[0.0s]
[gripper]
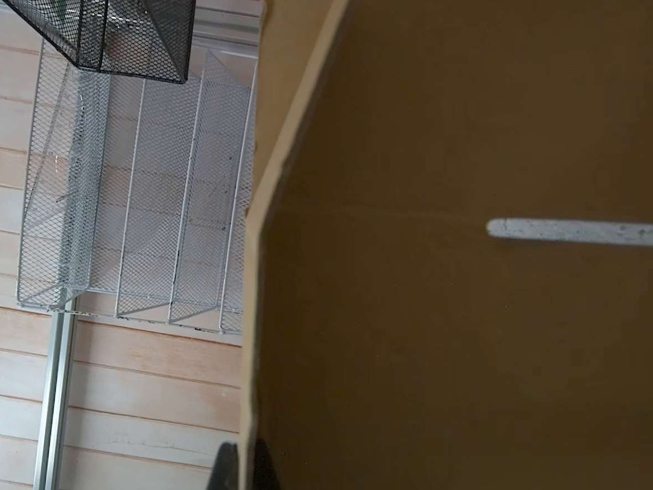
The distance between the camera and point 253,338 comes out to 0.083 metres.
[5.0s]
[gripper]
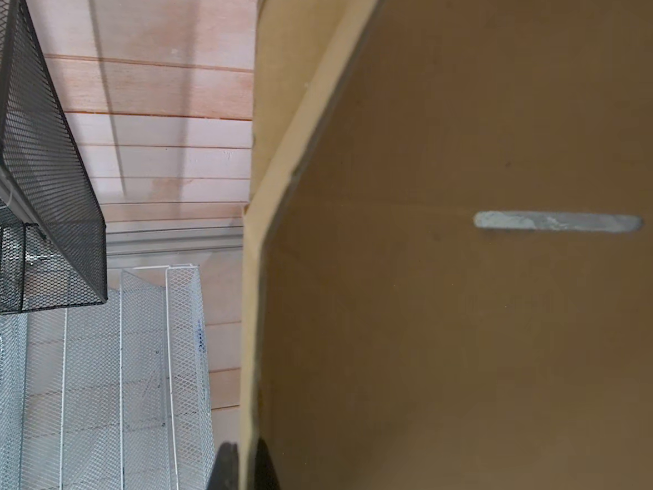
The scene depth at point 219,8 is 0.282 metres.
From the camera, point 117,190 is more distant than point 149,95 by 0.126 metres.
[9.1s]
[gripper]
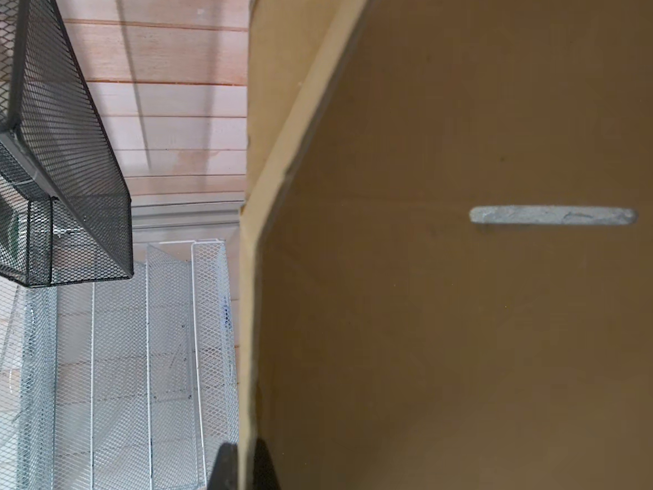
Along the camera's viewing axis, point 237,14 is 0.297 metres out.
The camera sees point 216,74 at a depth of 0.352 metres.
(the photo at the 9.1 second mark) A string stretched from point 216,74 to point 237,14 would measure 0.069 metres.
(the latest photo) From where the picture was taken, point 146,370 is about 0.527 metres away.
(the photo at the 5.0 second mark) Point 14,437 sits 0.429 metres from the camera.
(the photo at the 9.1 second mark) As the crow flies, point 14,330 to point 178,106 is 0.390 metres.
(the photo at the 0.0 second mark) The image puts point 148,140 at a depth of 0.524 metres.
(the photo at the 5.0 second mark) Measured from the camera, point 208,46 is 0.309 metres away.
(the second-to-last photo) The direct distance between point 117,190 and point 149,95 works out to 0.183 metres.
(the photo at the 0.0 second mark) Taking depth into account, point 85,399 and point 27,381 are 0.097 metres apart.
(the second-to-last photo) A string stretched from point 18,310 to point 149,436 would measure 0.256 metres.
